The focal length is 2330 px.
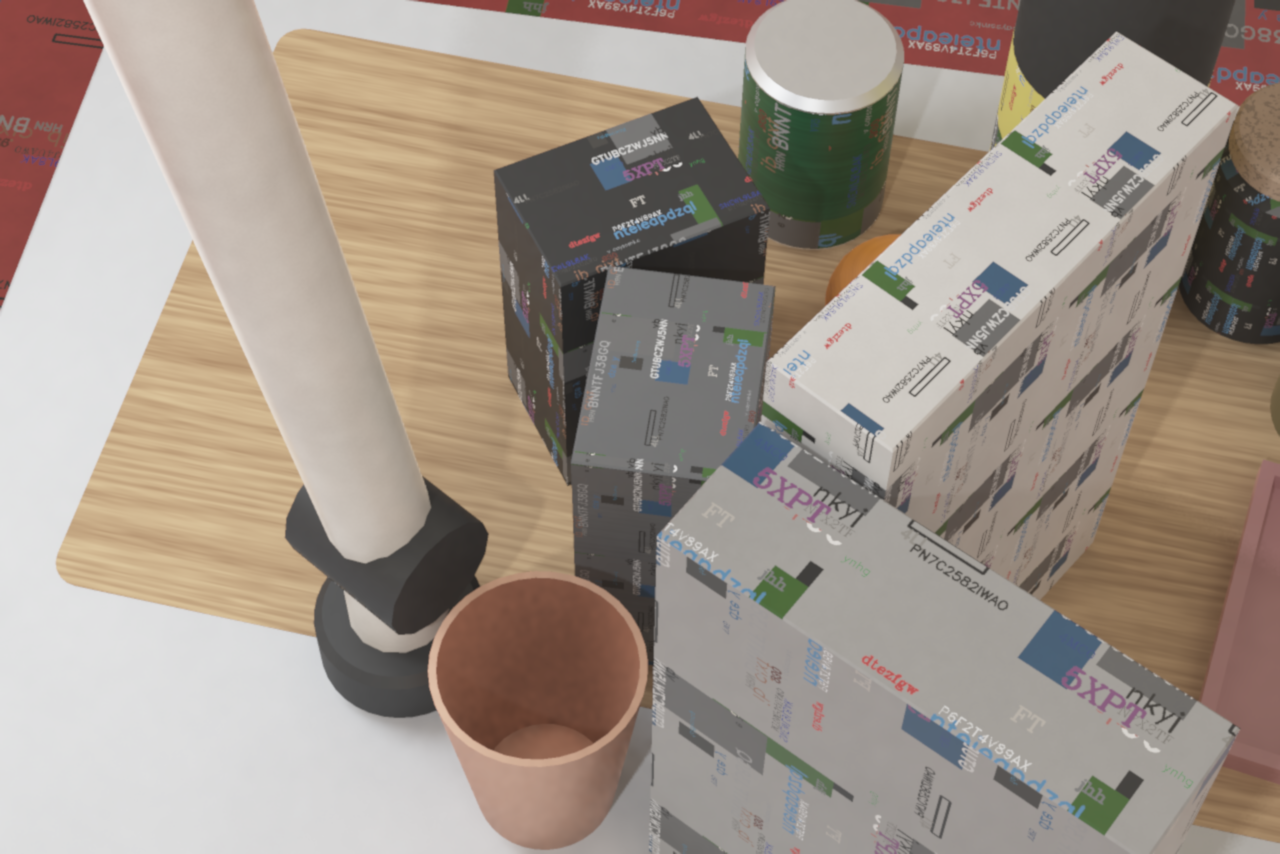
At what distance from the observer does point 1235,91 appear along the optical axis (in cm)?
212.2

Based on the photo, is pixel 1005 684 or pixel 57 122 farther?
pixel 57 122

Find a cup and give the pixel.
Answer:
(540, 702)

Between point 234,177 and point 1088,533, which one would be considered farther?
point 1088,533

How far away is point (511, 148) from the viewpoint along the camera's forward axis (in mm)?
1187

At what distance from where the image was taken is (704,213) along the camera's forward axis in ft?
3.17

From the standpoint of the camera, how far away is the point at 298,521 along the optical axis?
0.94 meters

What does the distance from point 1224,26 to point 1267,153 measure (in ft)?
0.27

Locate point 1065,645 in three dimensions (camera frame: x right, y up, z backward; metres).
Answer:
(0.132, -0.068, -0.720)

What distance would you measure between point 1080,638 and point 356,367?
26.2 cm

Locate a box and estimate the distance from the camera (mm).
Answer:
(1016, 321), 758 mm

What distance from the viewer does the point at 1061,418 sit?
876 mm

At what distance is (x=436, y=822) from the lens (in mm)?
984

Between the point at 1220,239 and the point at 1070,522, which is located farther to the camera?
the point at 1220,239

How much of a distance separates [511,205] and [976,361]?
0.29 m

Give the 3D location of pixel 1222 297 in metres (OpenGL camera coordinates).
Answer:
(0.275, 0.061, -1.098)

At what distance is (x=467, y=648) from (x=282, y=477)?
0.18m

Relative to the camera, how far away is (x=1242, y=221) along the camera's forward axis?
41.50 inches

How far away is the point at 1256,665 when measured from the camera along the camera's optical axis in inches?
40.30
